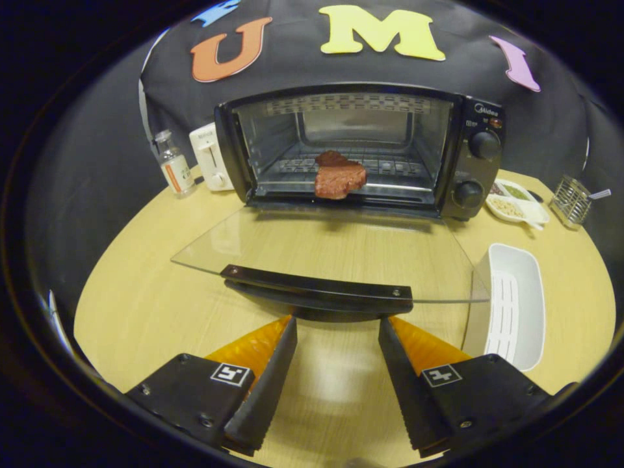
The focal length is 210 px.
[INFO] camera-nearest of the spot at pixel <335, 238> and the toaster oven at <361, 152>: The spot at pixel <335, 238>.
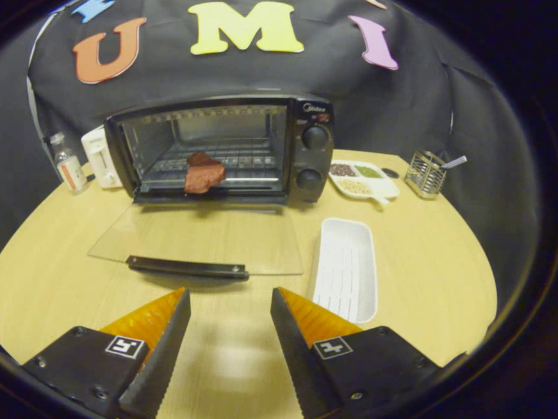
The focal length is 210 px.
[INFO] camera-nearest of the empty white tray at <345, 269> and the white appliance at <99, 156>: The empty white tray.
